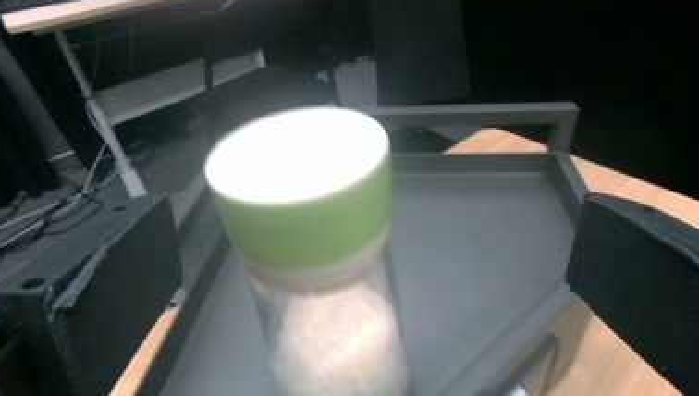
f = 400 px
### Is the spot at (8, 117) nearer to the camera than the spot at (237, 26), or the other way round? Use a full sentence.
The spot at (237, 26) and the spot at (8, 117) differ in depth, and the closer of them is the spot at (237, 26).

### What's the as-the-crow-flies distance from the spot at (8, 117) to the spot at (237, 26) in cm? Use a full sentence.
The segment joining the spot at (8, 117) and the spot at (237, 26) has a length of 140 cm.

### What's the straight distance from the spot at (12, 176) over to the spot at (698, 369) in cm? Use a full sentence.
A straight line from the spot at (12, 176) to the spot at (698, 369) would be 251 cm long.

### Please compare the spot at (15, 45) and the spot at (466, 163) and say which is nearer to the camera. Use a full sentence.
Looking at the spot at (15, 45) and the spot at (466, 163), what sits nearer the lens is the spot at (466, 163).

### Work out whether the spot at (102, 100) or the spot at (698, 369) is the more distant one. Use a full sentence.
Out of the spot at (102, 100) and the spot at (698, 369), the one further from the camera is the spot at (102, 100).

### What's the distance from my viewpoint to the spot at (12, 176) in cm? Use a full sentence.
The distance from the camera to the spot at (12, 176) is 191 cm.

